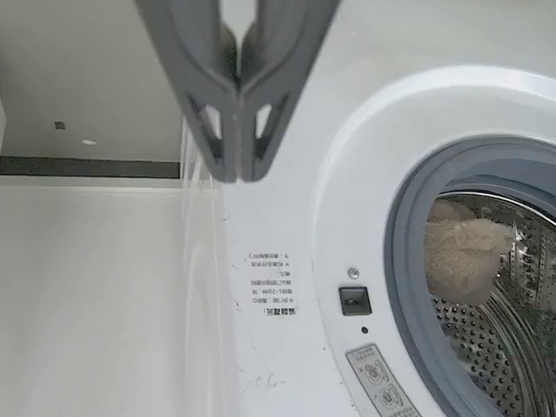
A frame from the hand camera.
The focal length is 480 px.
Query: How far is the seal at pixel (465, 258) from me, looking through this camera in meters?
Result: Around 0.65 m.
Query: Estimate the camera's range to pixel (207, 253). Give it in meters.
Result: Around 0.46 m.
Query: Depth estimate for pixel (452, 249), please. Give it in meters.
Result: Around 0.62 m.
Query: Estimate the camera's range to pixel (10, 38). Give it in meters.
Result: Around 0.67 m.
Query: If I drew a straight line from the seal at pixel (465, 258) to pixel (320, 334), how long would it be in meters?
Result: Around 0.38 m.
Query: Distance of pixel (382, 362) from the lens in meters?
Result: Around 0.35 m.
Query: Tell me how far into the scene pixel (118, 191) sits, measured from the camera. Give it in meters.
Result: Around 0.92 m.
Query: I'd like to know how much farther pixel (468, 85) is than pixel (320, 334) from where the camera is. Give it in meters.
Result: Around 0.20 m.
